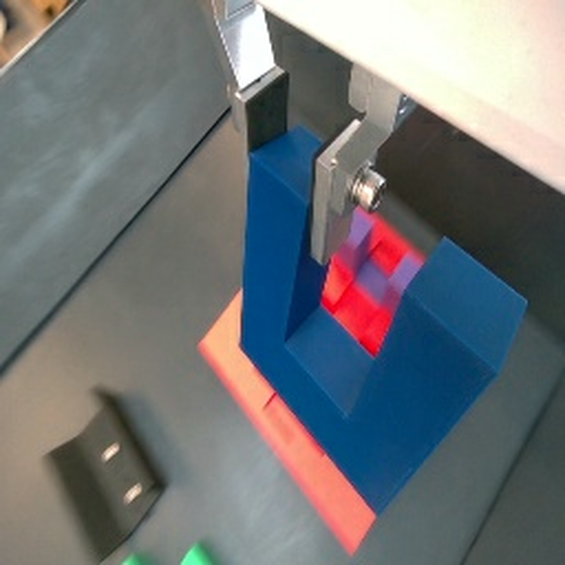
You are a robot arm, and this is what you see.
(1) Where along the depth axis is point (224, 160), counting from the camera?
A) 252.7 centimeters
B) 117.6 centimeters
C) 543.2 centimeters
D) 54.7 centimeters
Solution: D)
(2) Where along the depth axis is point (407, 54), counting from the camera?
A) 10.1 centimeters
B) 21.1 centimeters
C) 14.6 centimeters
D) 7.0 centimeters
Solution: D)
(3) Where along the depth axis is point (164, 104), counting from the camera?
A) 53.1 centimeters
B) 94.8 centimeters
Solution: A)
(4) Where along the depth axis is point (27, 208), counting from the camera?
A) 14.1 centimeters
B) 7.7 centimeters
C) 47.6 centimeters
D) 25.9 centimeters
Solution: C)
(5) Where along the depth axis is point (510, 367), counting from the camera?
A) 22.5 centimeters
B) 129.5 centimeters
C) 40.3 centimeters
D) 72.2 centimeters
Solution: C)
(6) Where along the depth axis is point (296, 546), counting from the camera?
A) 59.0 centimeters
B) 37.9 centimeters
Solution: B)
